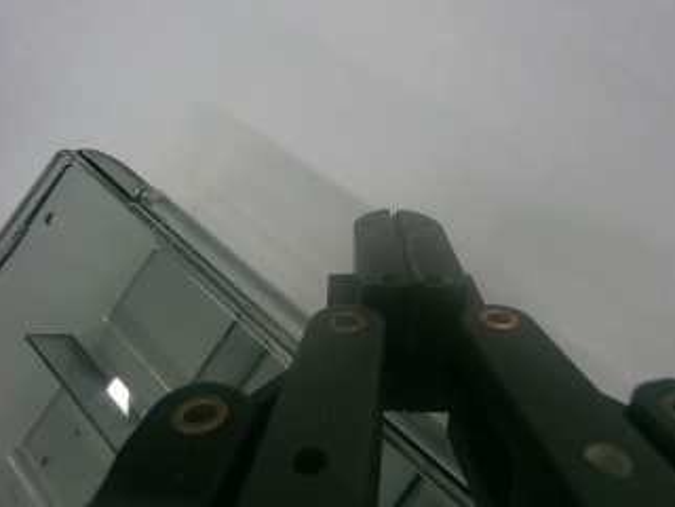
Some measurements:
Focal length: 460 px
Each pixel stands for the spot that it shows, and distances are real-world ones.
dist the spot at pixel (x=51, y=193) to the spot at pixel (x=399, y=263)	3.9 inches
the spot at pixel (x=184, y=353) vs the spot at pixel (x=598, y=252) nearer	The spot at pixel (x=598, y=252)
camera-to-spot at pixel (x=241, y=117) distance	6.5 inches
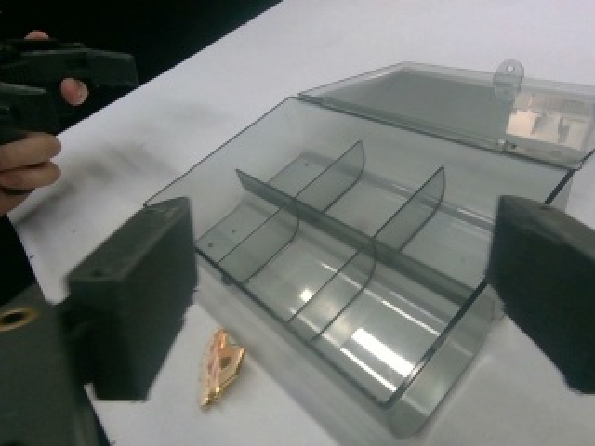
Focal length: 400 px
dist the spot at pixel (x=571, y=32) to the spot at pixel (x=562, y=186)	9.1 inches
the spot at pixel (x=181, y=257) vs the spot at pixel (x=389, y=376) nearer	The spot at pixel (x=181, y=257)
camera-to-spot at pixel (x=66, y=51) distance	12.4 inches
